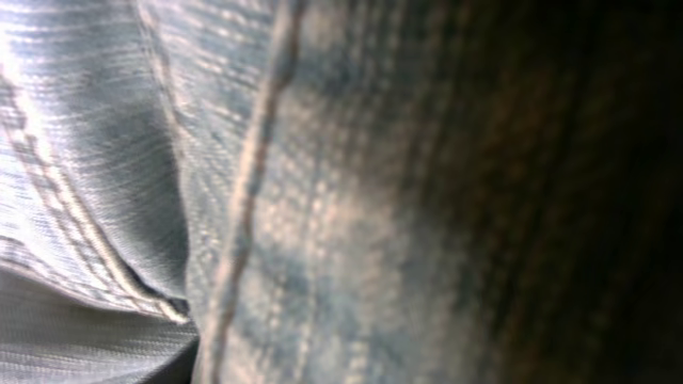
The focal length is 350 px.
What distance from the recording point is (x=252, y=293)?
6.1 centimetres
